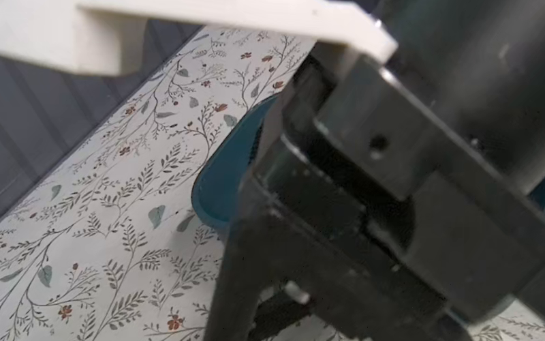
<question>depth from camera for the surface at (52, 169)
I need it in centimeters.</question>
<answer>Approximately 61.0 centimeters.</answer>
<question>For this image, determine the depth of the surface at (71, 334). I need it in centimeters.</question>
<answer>Looks like 37.0 centimeters.</answer>
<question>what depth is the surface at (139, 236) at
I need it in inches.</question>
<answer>Close to 17.4 inches.</answer>
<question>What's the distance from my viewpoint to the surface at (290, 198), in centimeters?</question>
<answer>About 8.6 centimeters.</answer>
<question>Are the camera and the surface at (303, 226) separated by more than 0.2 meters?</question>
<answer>no</answer>
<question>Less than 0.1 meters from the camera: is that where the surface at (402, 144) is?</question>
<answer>yes</answer>
